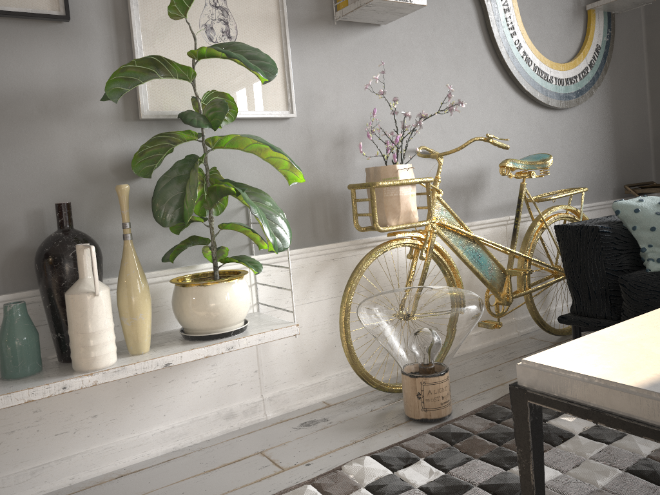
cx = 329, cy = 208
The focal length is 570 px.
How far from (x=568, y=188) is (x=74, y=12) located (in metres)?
2.33

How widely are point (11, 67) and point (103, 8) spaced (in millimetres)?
338

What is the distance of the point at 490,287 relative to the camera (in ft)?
8.09

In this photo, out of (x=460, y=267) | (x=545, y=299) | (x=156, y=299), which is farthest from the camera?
(x=545, y=299)

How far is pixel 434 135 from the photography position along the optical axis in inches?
102

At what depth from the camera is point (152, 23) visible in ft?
6.13

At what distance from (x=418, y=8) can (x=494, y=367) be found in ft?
4.93

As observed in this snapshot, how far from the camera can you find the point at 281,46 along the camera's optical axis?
6.99 feet

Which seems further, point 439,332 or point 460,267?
point 460,267

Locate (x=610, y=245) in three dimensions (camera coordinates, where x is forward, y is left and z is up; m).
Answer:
(2.19, -1.08, -0.14)

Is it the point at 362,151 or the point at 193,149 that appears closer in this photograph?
the point at 193,149

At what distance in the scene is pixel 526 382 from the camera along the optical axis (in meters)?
0.92

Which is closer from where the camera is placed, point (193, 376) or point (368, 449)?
point (368, 449)

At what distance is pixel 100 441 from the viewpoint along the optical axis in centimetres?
178

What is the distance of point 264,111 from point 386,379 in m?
1.20

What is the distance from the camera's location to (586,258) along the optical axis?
2227 millimetres

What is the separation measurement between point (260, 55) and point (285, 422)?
49.7 inches

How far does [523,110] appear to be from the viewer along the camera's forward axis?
292 cm

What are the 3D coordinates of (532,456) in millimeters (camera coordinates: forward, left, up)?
(920, -326, -399)

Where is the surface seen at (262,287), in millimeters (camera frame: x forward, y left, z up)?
(2091, 249, -288)

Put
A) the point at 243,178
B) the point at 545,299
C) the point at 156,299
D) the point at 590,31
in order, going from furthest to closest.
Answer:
1. the point at 590,31
2. the point at 545,299
3. the point at 243,178
4. the point at 156,299

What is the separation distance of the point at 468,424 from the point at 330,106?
1.27 metres

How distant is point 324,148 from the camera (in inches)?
88.8
